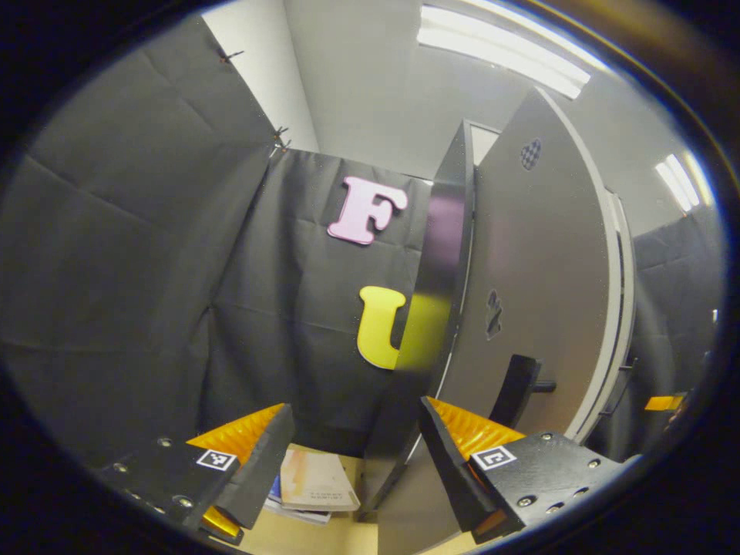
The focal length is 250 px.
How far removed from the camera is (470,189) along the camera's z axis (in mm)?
396

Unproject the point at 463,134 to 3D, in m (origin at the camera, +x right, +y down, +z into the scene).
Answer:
(0.219, -0.364, 0.441)

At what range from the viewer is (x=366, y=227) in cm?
97.5

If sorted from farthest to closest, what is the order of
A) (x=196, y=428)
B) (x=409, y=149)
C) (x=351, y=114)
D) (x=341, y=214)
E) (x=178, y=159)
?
(x=409, y=149) > (x=351, y=114) > (x=341, y=214) > (x=196, y=428) > (x=178, y=159)

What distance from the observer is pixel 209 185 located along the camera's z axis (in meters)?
0.626

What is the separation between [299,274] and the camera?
0.847 metres

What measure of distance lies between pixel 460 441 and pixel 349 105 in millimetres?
2474

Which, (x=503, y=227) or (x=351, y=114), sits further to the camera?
(x=351, y=114)

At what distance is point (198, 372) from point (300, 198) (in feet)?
2.756

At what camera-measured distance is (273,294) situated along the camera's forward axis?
2.615 feet

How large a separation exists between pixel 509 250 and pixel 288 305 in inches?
28.25

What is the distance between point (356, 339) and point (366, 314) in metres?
0.108

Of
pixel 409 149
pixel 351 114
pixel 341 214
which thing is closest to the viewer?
pixel 341 214

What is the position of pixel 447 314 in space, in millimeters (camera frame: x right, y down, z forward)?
(119, 63, 361)

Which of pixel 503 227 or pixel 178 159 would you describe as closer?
pixel 503 227

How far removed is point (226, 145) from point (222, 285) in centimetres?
58.1

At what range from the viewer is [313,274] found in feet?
2.832

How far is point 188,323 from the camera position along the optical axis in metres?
0.595

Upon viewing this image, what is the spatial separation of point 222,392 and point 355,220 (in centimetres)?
89.9

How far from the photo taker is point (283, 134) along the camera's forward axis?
40.10 inches

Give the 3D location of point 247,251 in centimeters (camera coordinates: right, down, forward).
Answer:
(-43.7, -10.7, 79.8)

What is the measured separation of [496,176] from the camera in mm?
330

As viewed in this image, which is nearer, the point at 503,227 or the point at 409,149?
the point at 503,227
